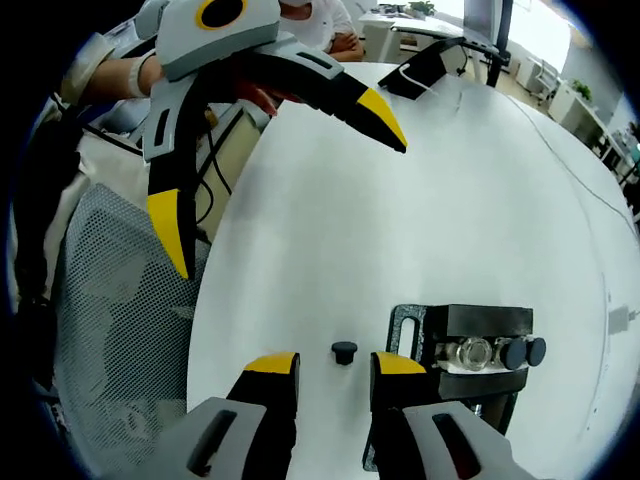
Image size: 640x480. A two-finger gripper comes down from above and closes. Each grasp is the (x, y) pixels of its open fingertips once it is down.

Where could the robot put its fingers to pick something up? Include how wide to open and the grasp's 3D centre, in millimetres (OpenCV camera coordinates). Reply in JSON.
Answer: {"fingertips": [[320, 339], [367, 363]], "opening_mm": 41, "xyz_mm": [9, 74, 148]}

